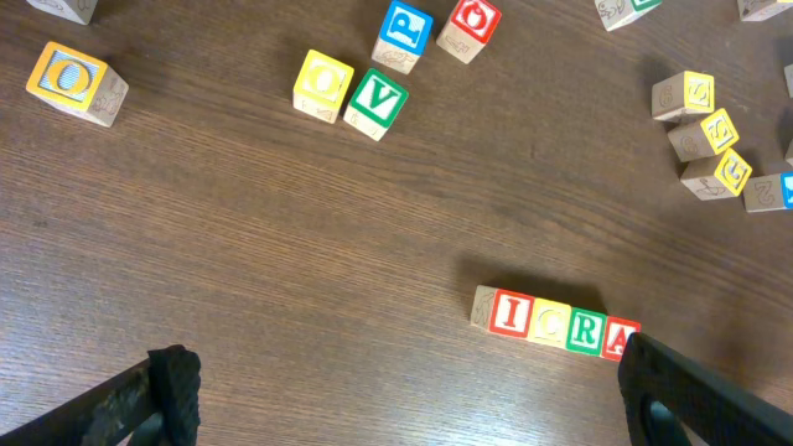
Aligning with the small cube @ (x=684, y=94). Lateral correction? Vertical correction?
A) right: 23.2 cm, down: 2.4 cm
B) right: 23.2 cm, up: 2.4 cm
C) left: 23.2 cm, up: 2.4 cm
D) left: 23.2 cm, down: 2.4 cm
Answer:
B)
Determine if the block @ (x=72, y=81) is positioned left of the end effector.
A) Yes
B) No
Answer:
A)
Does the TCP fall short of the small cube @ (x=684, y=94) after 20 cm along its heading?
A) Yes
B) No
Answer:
A)
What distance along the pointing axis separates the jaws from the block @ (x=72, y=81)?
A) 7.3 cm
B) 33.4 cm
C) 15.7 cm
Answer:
C)
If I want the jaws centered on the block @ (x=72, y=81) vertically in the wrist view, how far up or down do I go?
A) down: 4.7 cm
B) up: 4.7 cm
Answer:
B)
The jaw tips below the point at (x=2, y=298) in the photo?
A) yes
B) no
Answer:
A)
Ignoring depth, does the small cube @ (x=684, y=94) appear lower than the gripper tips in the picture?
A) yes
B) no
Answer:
B)
